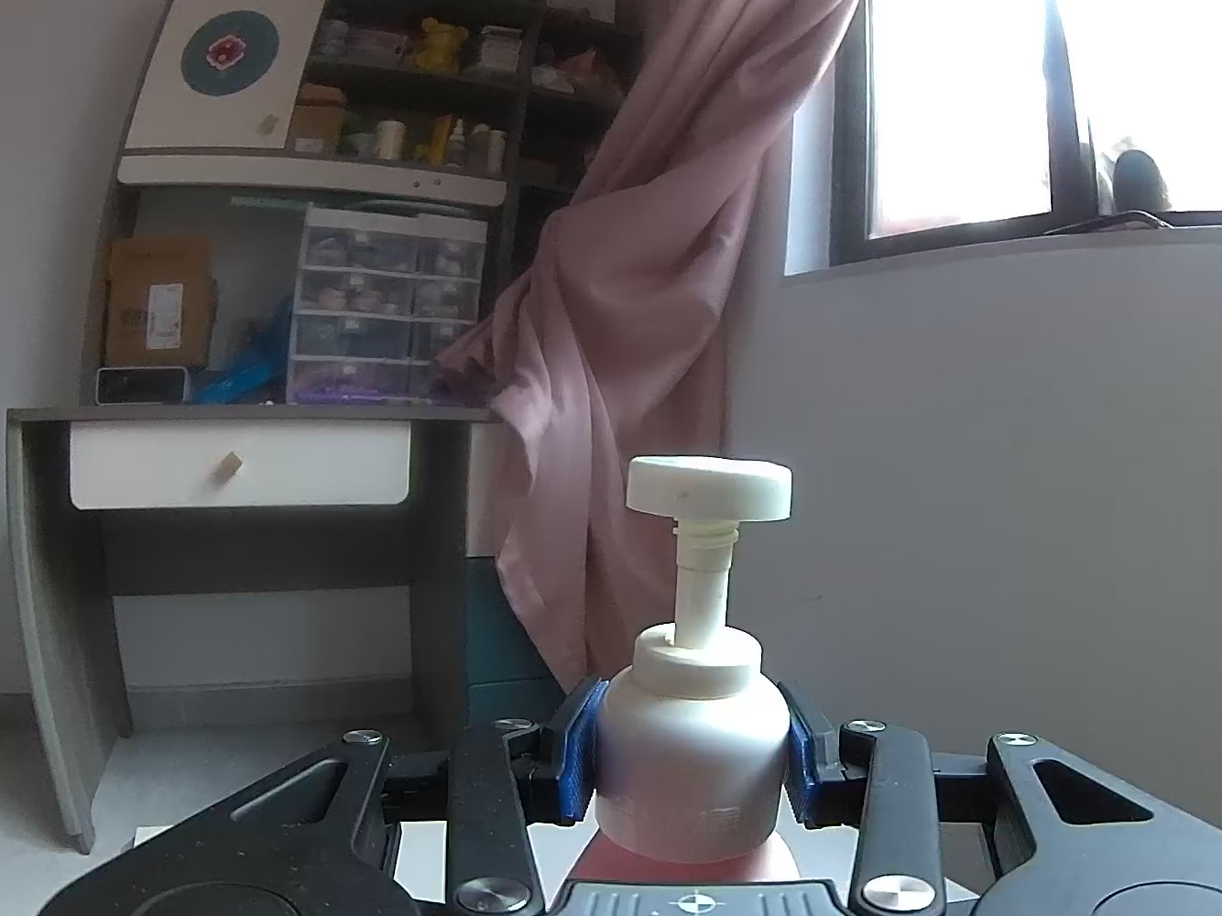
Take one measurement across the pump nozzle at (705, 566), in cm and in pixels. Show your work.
Real size ≈ 2.7 cm
Edge pixels: (702, 648), (710, 457)
Size in pixels = √((710 - 702)² + (648 - 457)²) = 191 px
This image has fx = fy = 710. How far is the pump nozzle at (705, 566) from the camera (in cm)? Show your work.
Depth = focal length × real size / size in pixels = 710 × 2.7 / 191 = 10.0 cm
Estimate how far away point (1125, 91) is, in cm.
68.4
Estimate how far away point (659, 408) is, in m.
1.413
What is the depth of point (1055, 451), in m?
0.750
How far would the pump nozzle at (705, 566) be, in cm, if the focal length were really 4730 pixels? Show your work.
Depth = focal length × real size / size in pixels = 4730 × 2.7 / 191 = 66.9 cm
